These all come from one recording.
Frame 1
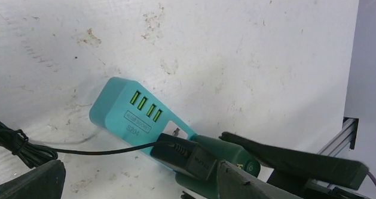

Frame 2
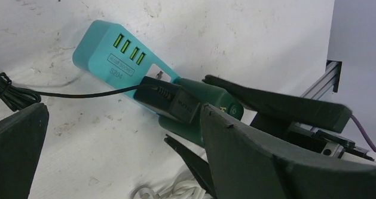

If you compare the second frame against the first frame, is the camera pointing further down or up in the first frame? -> Up
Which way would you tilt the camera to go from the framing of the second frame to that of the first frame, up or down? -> Up
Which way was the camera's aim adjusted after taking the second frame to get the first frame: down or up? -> Up
